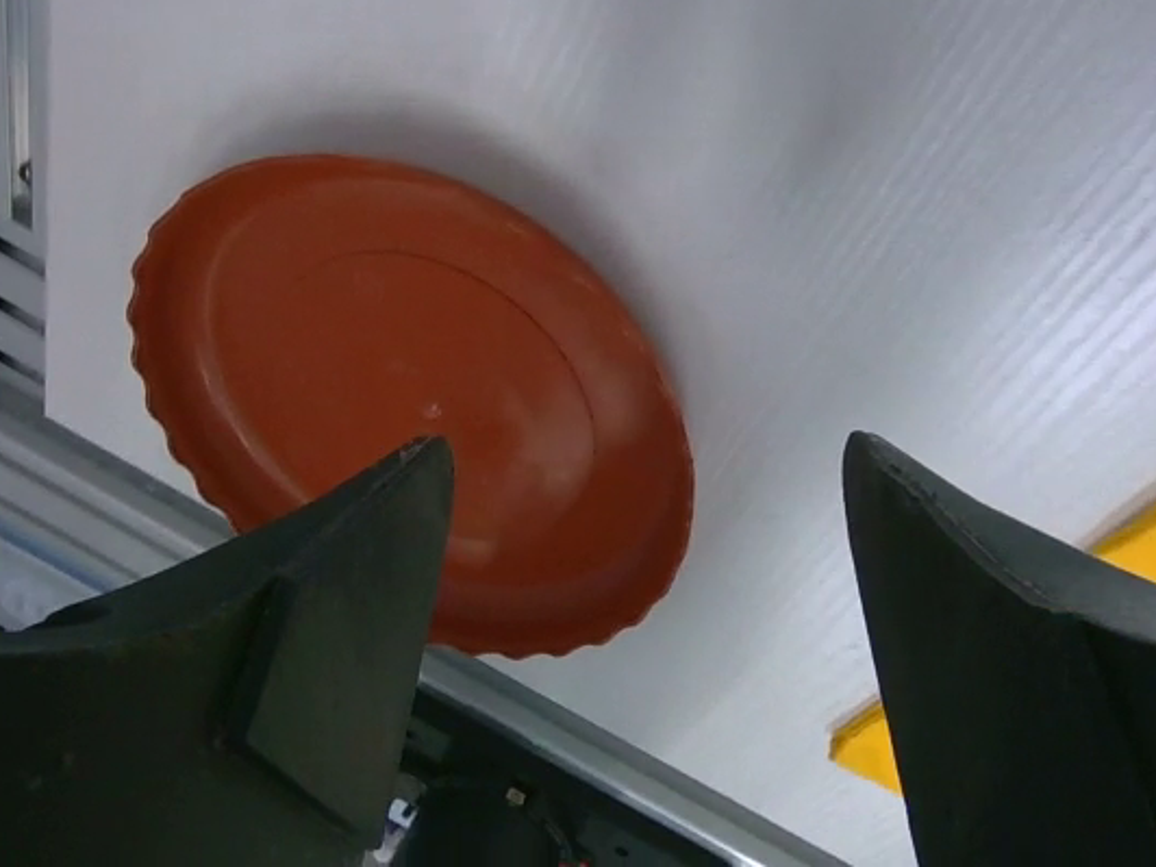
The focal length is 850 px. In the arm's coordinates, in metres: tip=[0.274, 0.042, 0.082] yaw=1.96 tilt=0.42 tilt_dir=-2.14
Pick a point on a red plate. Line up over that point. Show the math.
Red plate: at (335, 307)
Going straight down, the gripper lands at: (717, 289)
Gap right in the image ~ -0.111 m
Gap up in the image ~ -0.020 m
Image right, in the arm's axes = (cos(yaw), sin(yaw)) = (cos(1.96), sin(1.96)) = (-0.379, 0.925)
Image up, in the arm's axes = (-sin(yaw), cos(yaw)) = (-0.925, -0.379)
Move = gap right * image right + gap up * image up = -0.111 * (-0.379, 0.925) + (-0.020) * (-0.925, -0.379) = (0.061, -0.095) m
New position = tip + move = (0.274, 0.042) + (0.061, -0.095) = (0.335, -0.053) m
Distance to move = sqrt(0.061**2 + (-0.095)**2) = 0.113 m
Lined up to begin with (within 0.02 m)? 0.113 >= 0.02, so no
